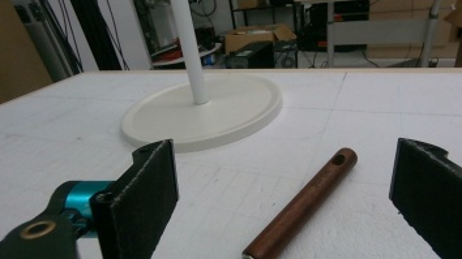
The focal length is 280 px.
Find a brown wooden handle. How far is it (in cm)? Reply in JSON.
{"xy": [265, 249], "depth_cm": 16.2}
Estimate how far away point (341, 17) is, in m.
2.323
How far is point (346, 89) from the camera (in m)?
0.373
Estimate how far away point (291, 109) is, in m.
0.343
